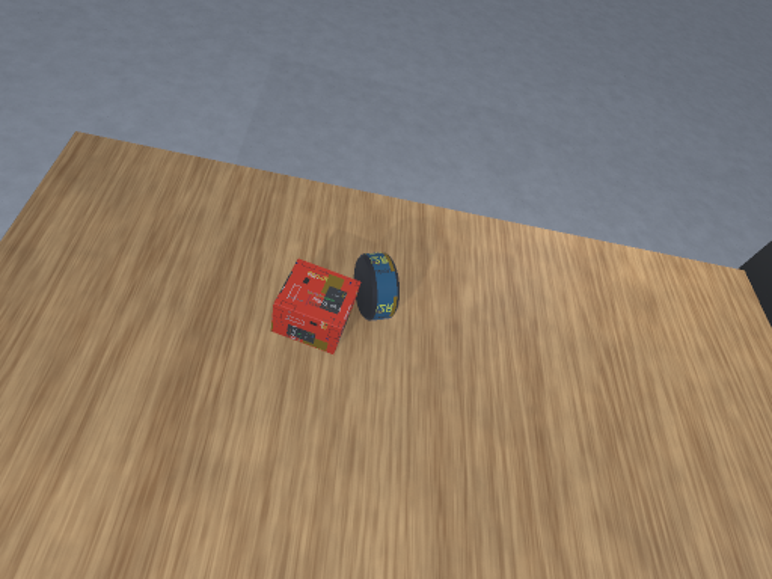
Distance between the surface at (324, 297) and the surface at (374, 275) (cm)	6.5
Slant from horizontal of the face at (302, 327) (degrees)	90
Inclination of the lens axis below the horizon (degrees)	51
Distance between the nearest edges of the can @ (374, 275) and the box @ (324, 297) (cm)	0.7
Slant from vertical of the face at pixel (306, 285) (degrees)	90
